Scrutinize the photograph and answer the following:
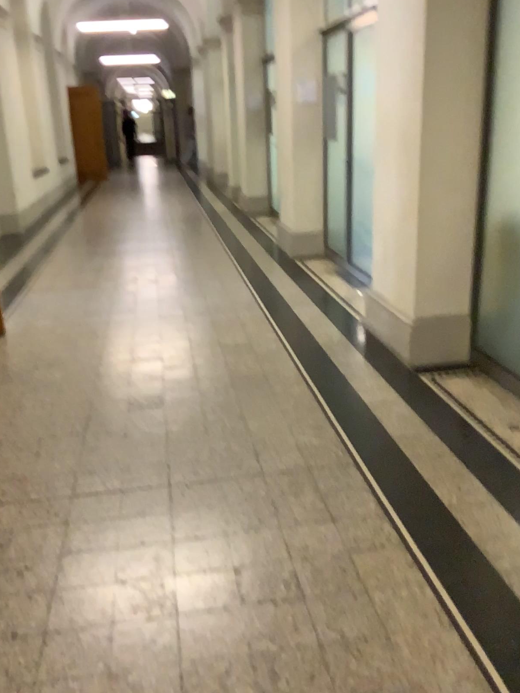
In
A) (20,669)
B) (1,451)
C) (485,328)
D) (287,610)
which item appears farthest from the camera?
(485,328)

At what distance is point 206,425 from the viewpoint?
11.2 feet

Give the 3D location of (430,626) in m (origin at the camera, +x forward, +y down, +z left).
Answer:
(2.04, 0.83, -0.51)

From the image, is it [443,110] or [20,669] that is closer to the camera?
[20,669]

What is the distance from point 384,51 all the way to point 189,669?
344 cm

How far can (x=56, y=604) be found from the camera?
7.16ft

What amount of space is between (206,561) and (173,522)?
0.29 m

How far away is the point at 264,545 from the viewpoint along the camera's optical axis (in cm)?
245

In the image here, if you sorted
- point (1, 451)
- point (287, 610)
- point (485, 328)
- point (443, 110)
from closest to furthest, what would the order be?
point (287, 610), point (1, 451), point (443, 110), point (485, 328)

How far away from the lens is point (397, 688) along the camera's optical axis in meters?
1.83

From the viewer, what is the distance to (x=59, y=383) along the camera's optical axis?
4.06 m

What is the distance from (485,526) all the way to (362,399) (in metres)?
1.26

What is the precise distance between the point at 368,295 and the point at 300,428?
1835 mm

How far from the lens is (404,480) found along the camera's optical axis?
2.84m

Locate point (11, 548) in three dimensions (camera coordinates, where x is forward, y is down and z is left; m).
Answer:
(2.48, 0.74, 0.91)

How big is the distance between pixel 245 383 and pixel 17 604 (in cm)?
199

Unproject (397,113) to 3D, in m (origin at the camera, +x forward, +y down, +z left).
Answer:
(3.92, -1.32, -0.78)

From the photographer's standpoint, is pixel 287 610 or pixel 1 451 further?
pixel 1 451

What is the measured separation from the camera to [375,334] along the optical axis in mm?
4662

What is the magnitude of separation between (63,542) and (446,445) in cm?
170

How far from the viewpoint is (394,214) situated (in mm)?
4144

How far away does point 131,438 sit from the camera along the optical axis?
3.32 m
